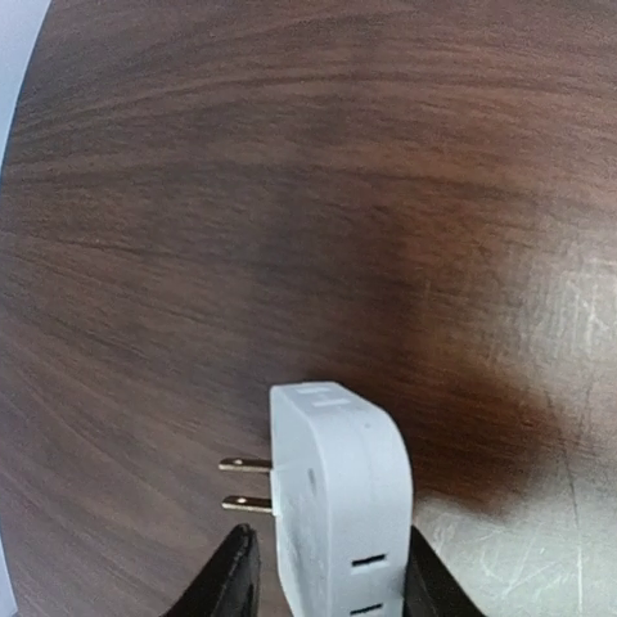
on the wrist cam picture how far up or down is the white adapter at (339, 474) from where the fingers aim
3.4 centimetres up
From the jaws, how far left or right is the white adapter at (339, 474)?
0.2 centimetres right
